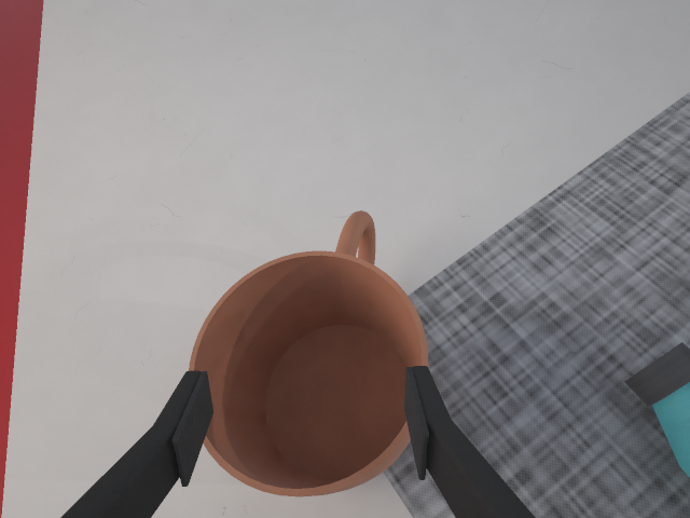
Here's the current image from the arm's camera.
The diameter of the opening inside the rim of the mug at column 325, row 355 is 3.6 inches.
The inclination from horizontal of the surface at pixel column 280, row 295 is 86 deg.
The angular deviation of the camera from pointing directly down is 31 deg.
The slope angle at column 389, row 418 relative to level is 0 deg.
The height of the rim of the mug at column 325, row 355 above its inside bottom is 2.8 inches.
